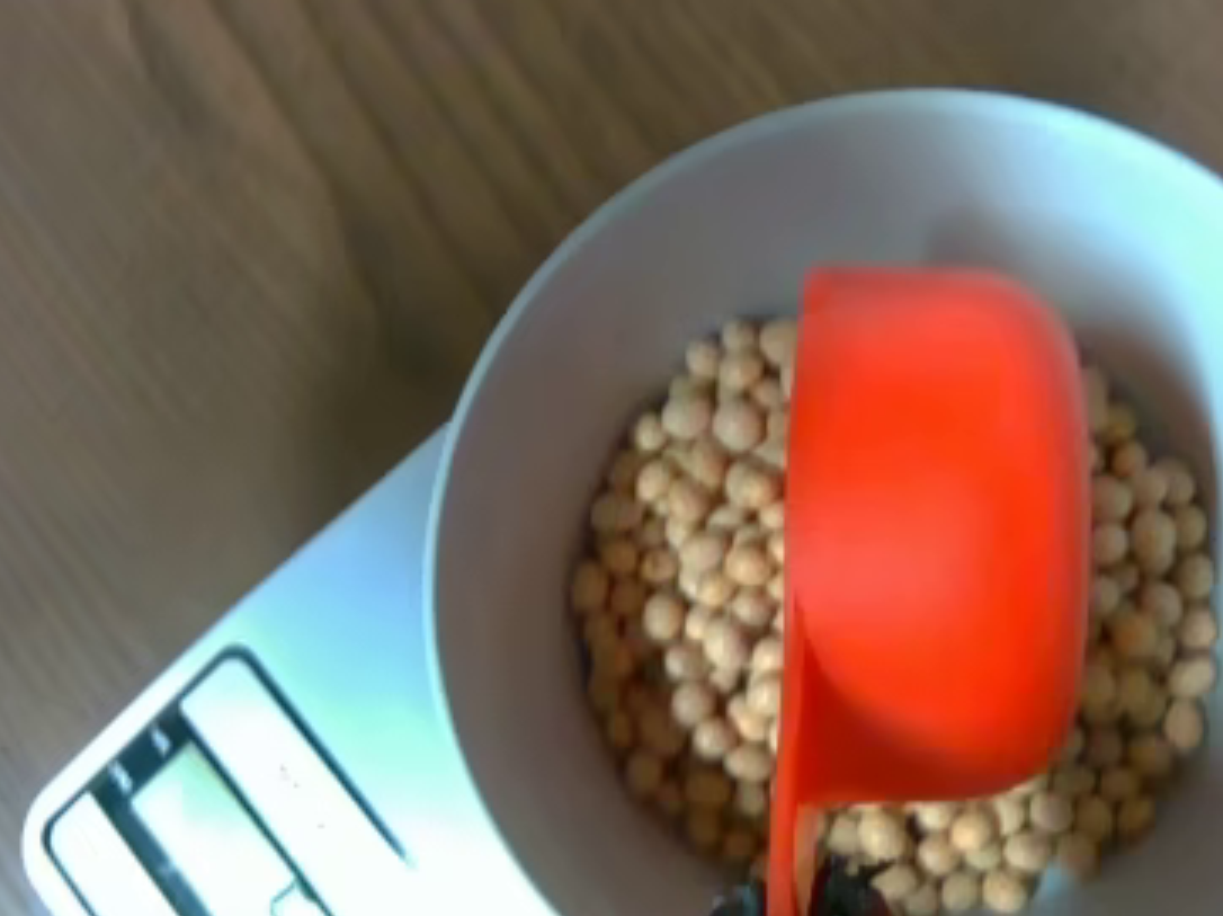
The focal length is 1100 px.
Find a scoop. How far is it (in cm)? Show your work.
Position in the image: (937, 501)
Edge pixels: (783, 618), (1084, 633)
Apparent size = √((1084 − 783)² + (633 − 618)²) = 301 px
Real size ≈ 3.1 cm
Distance from the camera = focal length × real size ÷ apparent size = 1100 × 3.1 ÷ 301 = 11.3 cm
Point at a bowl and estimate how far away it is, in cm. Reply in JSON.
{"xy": [893, 177], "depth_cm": 14.6}
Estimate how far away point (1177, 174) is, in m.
0.14
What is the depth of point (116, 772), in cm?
20.0
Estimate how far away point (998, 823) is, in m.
0.16
